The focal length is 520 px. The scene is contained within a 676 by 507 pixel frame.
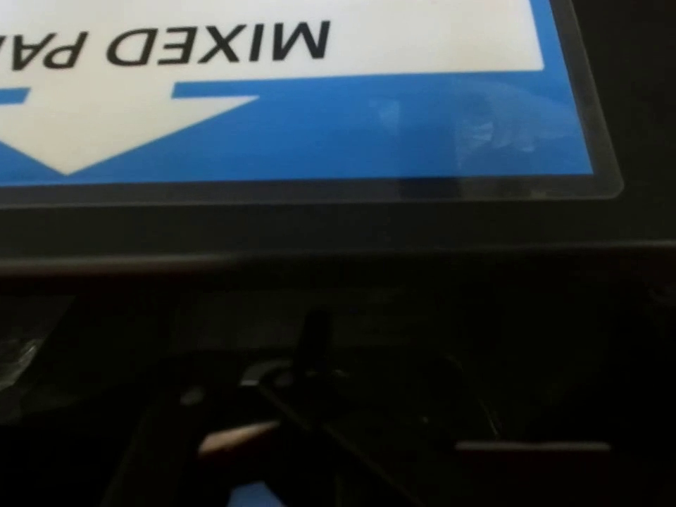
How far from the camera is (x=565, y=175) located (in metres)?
0.13

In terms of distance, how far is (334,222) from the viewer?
0.434 feet

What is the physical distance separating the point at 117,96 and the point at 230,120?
38 millimetres

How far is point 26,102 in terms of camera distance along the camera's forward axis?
16.4 cm

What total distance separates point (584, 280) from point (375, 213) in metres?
0.06

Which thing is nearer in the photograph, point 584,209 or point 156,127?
point 584,209

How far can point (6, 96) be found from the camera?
0.547ft

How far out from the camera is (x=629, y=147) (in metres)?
0.13

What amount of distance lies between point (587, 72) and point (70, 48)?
0.535 feet

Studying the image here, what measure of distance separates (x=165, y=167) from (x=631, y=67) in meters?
0.14

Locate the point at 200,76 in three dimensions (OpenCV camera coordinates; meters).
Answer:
(-0.042, -0.054, 0.162)

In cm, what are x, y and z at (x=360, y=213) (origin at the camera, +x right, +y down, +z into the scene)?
(0.6, -1.0, 13.3)

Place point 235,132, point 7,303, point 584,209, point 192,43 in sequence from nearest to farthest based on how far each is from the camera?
point 584,209 < point 235,132 < point 192,43 < point 7,303

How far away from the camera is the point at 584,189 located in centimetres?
12.9

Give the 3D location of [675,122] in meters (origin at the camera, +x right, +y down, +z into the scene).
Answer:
(0.093, -0.036, 0.137)

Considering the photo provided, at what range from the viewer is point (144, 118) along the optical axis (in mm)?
156

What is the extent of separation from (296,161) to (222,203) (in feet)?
0.07

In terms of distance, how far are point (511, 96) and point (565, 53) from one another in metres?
0.03

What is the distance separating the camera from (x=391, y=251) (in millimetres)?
127

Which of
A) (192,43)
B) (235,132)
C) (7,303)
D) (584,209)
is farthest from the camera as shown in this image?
(7,303)

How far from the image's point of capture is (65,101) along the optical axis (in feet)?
0.54

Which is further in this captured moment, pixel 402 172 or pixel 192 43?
pixel 192 43
